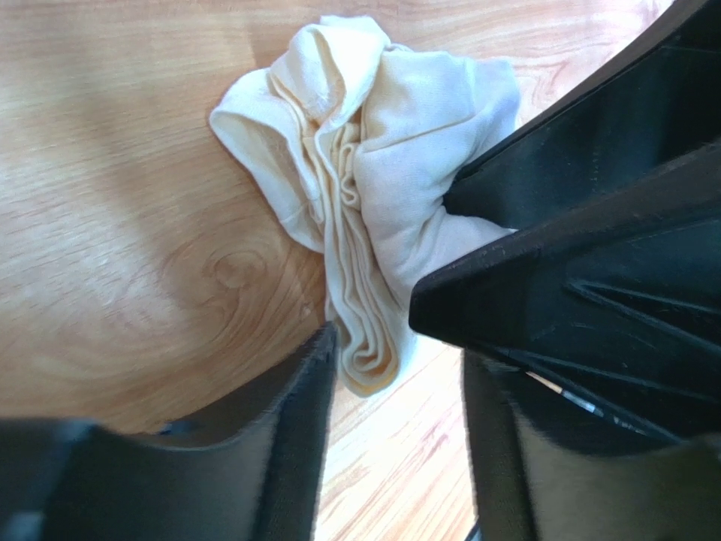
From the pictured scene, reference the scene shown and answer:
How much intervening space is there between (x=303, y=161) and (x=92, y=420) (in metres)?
0.077

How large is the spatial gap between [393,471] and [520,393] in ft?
0.349

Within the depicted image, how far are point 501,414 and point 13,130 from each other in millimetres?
107

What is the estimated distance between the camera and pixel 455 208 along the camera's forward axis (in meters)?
0.140

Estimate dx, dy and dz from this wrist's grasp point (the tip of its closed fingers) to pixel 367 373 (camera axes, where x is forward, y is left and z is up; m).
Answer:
(0.002, 0.009, -0.012)

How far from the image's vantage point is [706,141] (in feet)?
0.384

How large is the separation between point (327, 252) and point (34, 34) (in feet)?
0.257

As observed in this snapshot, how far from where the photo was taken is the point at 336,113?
0.126 m

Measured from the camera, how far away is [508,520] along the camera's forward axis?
0.275 feet

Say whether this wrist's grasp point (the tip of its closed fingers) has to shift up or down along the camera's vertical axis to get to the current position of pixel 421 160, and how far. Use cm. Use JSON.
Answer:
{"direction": "up", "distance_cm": 4.9}

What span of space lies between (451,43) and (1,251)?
167 millimetres

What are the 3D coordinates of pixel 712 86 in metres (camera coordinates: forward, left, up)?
(0.110, -0.084, 0.044)

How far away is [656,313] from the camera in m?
0.080

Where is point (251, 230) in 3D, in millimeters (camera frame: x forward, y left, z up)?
(134, 29, 11)

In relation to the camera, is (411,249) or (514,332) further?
(411,249)

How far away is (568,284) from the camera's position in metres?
0.083

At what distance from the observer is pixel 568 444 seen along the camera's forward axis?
0.208 ft

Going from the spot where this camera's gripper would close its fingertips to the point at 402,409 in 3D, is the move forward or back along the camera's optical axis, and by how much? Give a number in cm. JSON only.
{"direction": "forward", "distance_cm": 3.5}

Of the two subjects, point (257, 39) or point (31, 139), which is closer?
point (31, 139)

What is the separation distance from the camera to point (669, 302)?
0.258ft

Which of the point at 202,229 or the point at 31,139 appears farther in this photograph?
the point at 202,229

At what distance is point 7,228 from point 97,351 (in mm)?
30

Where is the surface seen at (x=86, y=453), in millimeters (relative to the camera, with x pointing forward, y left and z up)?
(40, 21, -14)

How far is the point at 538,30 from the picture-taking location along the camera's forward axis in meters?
0.248

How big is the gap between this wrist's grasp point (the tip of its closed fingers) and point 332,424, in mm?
38
